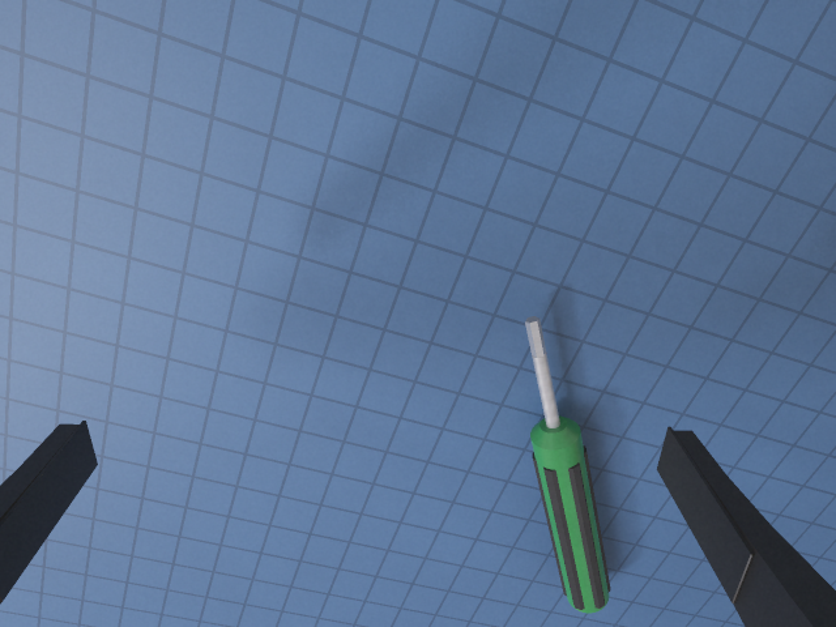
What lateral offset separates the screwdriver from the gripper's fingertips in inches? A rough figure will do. 2 inches right
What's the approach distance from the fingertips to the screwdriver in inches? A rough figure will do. 1 inch
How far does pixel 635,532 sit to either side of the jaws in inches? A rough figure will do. 3 inches right
